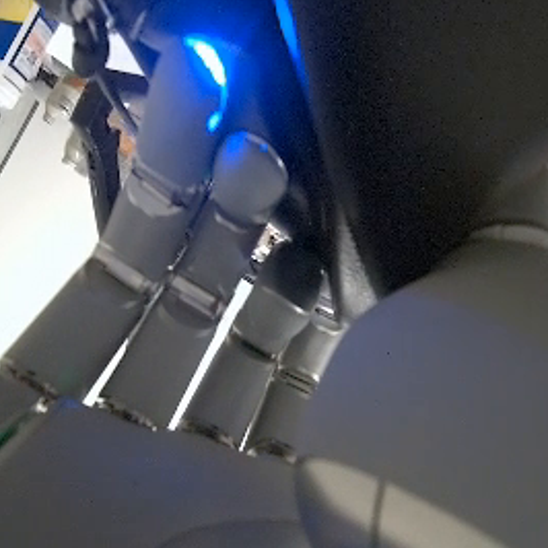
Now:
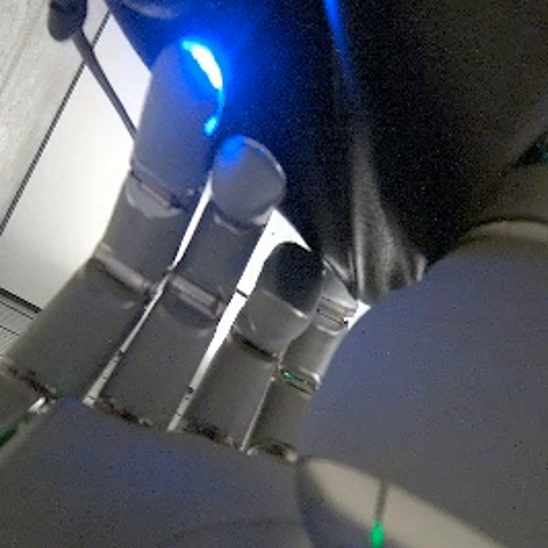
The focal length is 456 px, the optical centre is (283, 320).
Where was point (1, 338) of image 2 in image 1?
out of view
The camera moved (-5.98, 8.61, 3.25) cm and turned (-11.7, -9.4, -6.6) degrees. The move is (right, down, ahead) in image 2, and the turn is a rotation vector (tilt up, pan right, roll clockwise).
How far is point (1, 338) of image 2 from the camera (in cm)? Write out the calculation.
In image 1: out of view, so can't triangulate
Depth by eye ≈ 210.0 cm
